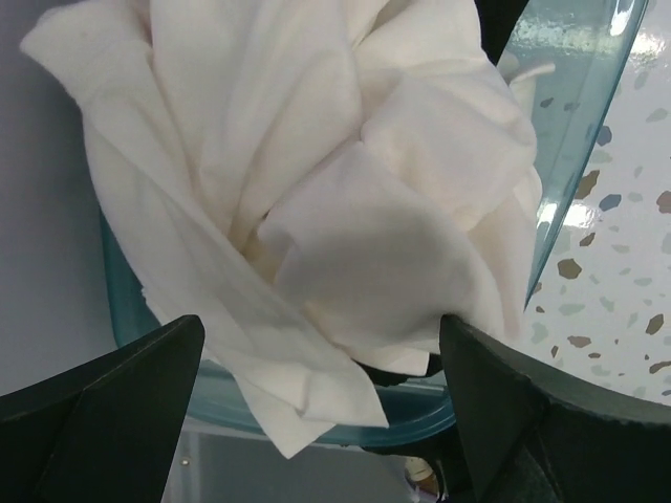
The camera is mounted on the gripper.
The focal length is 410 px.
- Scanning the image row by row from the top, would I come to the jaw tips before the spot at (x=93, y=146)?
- no
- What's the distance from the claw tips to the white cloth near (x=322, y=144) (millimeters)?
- 63 millimetres
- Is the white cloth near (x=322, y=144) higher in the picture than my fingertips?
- yes
